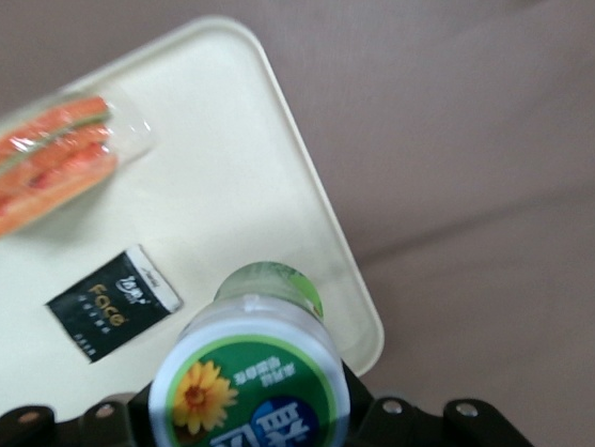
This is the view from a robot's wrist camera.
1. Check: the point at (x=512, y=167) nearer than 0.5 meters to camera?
yes
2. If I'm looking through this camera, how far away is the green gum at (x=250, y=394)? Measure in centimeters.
~11.1 centimeters
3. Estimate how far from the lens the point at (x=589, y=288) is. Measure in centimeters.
~29.7 centimeters
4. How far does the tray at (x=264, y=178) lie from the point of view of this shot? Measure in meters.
~0.287 meters
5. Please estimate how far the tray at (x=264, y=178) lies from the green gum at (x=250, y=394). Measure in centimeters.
~19.3 centimeters
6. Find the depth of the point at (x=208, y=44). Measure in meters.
~0.271 meters
